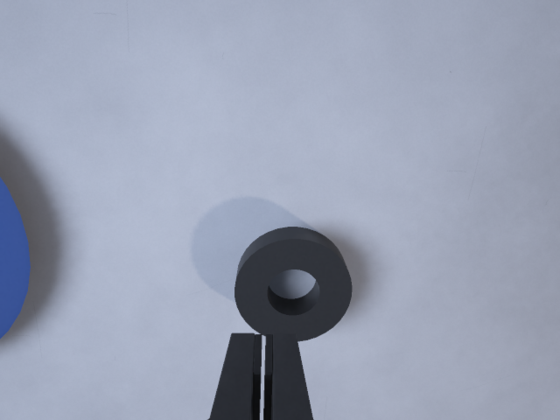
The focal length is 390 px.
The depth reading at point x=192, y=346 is 0.271 metres.
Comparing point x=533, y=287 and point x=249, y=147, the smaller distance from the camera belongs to point x=249, y=147.
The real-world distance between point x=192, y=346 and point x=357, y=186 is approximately 0.157 metres.
